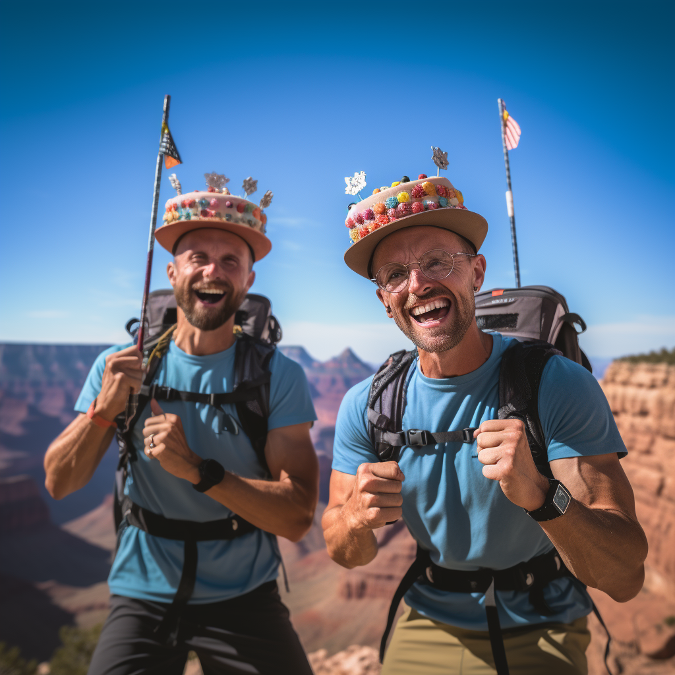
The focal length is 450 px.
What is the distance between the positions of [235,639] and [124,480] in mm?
1322

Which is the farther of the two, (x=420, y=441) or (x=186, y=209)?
(x=186, y=209)

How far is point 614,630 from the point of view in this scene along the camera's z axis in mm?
20312

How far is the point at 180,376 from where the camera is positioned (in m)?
3.30

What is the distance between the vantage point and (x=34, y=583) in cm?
6066

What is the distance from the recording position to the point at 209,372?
10.7 feet

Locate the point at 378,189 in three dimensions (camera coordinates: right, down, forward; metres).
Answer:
(0.24, -0.88, 2.68)

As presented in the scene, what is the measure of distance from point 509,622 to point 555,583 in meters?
0.33

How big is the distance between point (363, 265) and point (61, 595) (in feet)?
252

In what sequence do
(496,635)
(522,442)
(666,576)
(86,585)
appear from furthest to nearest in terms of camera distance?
(86,585) → (666,576) → (496,635) → (522,442)

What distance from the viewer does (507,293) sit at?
3115 mm

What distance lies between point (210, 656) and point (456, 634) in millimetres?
1618

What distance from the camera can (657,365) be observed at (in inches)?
808

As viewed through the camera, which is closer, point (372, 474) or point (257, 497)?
point (372, 474)

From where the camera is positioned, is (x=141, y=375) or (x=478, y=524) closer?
(x=478, y=524)

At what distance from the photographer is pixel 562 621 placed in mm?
2309

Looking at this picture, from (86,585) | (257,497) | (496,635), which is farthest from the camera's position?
(86,585)

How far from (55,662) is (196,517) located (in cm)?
4551

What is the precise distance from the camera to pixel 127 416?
2996mm

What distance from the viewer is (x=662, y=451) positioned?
64.6ft

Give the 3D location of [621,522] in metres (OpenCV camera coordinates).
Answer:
(1.19, 0.77, 1.89)

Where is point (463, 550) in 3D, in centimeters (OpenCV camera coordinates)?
(66, 111, 235)

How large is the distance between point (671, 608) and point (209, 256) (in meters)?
25.1
